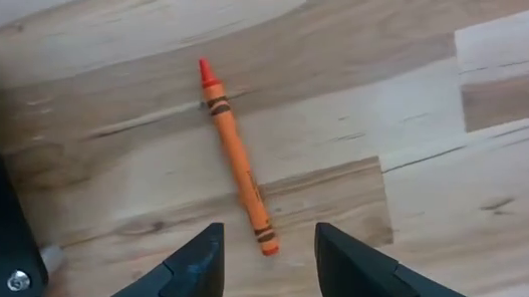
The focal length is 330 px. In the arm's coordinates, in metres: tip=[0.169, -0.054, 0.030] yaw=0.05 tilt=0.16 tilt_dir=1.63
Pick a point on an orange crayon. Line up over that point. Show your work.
Orange crayon: at (238, 173)
Going straight down, the gripper lands at: (266, 208)
Error right in the picture ~ -0.013 m
Error up in the picture ~ 0.017 m
Picture right, in the arm's axes = (cos(yaw), sin(yaw)) = (cos(0.05), sin(0.05)) = (0.999, 0.050)
Picture up, in the arm's axes = (-sin(yaw), cos(yaw)) = (-0.050, 0.999)
Move = error right * picture right + error up * picture up = -0.013 * (0.999, 0.050) + 0.017 * (-0.050, 0.999) = (-0.014, 0.016) m
New position = tip + move = (0.169, -0.054) + (-0.014, 0.016) = (0.155, -0.038) m
Distance to move = sqrt((-0.014)**2 + 0.016**2) = 0.021 m
Lined up already (within 0.02 m)? 0.021 >= 0.02, so no
